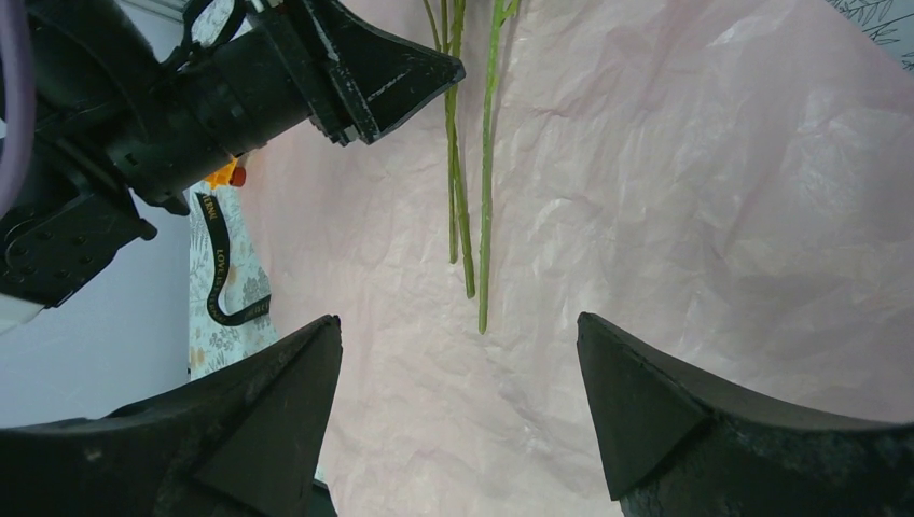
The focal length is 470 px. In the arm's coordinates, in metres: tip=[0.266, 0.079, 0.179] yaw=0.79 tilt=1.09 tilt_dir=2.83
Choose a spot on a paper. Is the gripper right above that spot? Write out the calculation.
Paper: at (706, 145)
Going straight down, the gripper lands at: (646, 301)
Gap right in the picture ≈ 0.037 m
Gap up in the picture ≈ 0.082 m
Picture right, in the arm's axes = (cos(yaw), sin(yaw)) = (cos(0.79), sin(0.79)) = (0.704, 0.710)
Picture up, in the arm's axes = (-sin(yaw), cos(yaw)) = (-0.710, 0.704)
Move = gap right · picture right + gap up · picture up = 0.037 · (0.704, 0.710) + 0.082 · (-0.710, 0.704) = (-0.032, 0.084) m
New position = tip + move = (0.266, 0.079) + (-0.032, 0.084) = (0.234, 0.163) m
Length of the move = √((-0.032)² + 0.084²) = 0.090 m
Lined up (within 0.02 m)? 0.090 ≥ 0.02, so no
